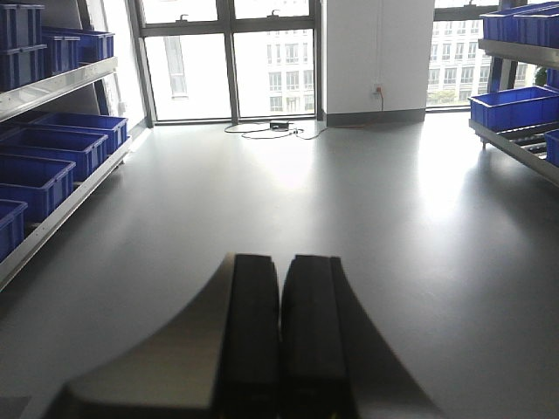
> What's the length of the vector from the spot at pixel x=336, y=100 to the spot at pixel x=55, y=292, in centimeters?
287.1cm
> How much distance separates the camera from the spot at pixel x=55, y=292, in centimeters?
171.1cm
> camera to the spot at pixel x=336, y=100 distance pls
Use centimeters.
387.8cm
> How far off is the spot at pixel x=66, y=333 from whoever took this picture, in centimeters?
148.1cm
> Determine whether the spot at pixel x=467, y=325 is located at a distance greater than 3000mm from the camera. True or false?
False
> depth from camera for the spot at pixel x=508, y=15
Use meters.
2.461m
